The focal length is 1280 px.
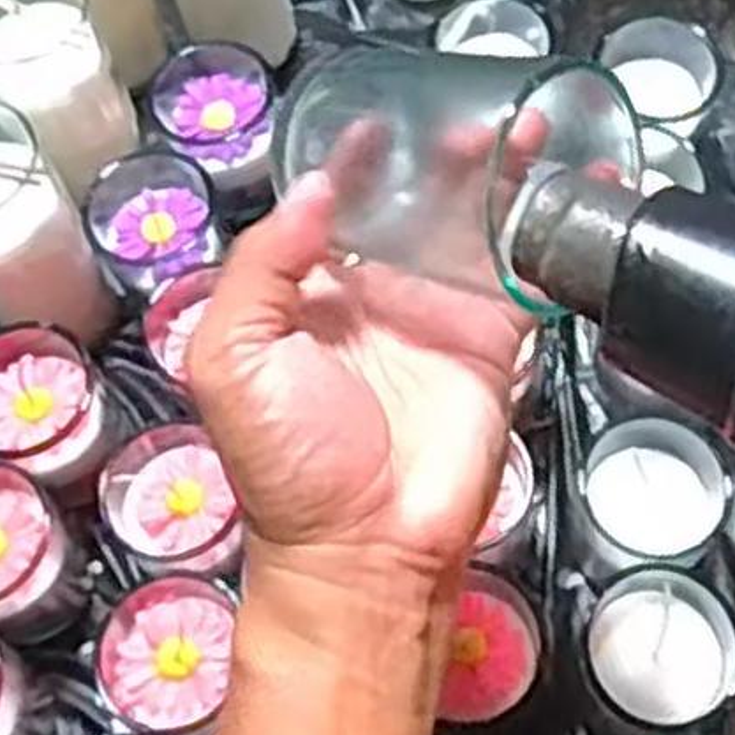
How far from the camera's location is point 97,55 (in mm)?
701

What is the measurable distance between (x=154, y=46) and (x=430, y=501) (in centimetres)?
52.2

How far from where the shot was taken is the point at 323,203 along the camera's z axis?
1.193 ft

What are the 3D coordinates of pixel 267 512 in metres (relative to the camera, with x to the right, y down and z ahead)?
(-0.027, 0.039, 0.358)

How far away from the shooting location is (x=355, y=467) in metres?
0.359

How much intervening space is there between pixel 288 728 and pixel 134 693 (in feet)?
0.902

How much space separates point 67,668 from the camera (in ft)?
2.271

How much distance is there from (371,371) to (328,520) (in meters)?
0.055

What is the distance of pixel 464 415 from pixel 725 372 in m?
0.086

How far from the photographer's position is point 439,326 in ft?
1.302

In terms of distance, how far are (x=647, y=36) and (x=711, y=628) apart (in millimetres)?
318

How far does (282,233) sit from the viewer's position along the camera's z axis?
362 millimetres

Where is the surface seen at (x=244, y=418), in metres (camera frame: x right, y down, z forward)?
(-0.034, 0.013, 0.356)

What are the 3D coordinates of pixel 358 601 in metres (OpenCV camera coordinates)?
(-0.002, 0.063, 0.361)

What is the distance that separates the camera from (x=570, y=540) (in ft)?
2.251

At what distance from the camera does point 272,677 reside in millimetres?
359

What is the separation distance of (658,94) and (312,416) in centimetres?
42.9

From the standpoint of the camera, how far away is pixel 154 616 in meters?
0.631
